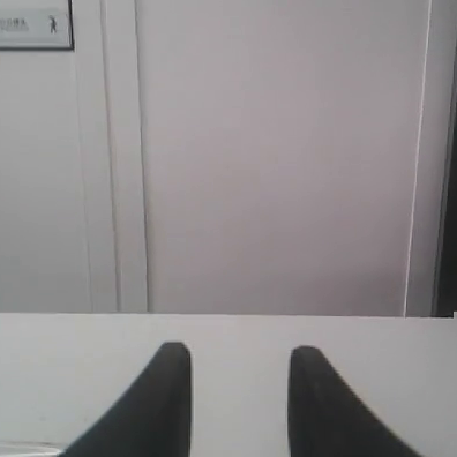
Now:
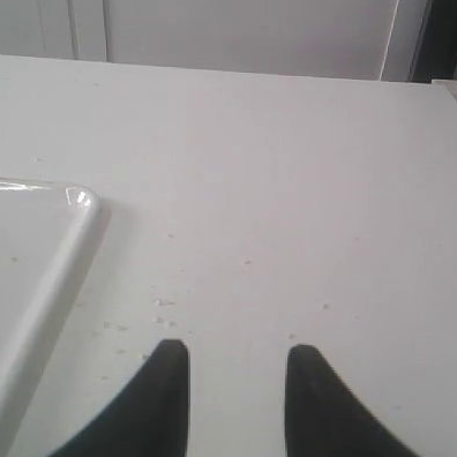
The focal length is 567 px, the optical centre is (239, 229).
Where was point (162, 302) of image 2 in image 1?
out of view
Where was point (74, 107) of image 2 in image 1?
[119, 361]
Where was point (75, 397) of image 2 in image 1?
out of view
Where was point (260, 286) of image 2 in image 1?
out of view
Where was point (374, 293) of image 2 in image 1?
out of view
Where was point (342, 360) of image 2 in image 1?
out of view
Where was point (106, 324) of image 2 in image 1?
out of view
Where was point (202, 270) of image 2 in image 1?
out of view
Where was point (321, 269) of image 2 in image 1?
out of view
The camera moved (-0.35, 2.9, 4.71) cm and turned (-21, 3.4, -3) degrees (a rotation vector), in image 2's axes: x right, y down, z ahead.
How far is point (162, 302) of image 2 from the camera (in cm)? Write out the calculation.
Match in image 1: out of view, so can't triangulate
Depth by eye ≈ 35.9 cm
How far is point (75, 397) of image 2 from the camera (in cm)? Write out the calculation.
Match in image 1: out of view, so can't triangulate
Depth by eye ≈ 29.9 cm
